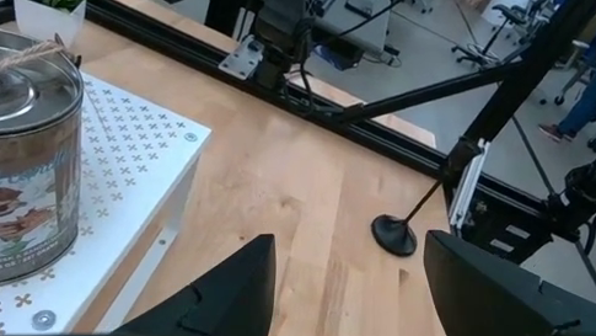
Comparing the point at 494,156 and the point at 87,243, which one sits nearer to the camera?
the point at 87,243

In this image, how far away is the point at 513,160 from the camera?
3114 mm

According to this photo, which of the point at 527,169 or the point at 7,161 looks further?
the point at 527,169

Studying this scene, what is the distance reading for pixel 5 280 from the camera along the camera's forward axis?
7.26 inches

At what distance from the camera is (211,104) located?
0.623 metres

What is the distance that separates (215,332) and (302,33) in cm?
61.3

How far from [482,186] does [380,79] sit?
98.98 inches

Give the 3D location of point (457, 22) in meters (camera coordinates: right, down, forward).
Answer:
(2.076, -1.884, 5.127)

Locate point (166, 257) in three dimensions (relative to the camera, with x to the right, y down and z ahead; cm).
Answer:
(-12.8, 8.7, 38.9)

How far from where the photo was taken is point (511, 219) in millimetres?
715

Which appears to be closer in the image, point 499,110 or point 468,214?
point 499,110

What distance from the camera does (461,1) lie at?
5.398 m

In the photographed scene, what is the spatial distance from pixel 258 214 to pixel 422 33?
476.0cm

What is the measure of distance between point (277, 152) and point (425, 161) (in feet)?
0.937

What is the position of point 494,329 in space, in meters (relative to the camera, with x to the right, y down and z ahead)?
(0.036, 0.029, 0.071)

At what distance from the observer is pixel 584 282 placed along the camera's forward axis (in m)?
2.260

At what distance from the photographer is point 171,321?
0.202ft

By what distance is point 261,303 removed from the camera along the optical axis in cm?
8.6

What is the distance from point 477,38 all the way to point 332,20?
4.580 m

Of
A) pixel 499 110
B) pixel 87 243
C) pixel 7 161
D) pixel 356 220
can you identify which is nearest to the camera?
pixel 7 161

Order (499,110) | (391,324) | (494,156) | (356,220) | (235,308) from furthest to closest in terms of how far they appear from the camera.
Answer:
(494,156) → (499,110) → (356,220) → (391,324) → (235,308)

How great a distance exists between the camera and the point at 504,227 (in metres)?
0.724

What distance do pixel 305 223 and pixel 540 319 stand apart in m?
0.442
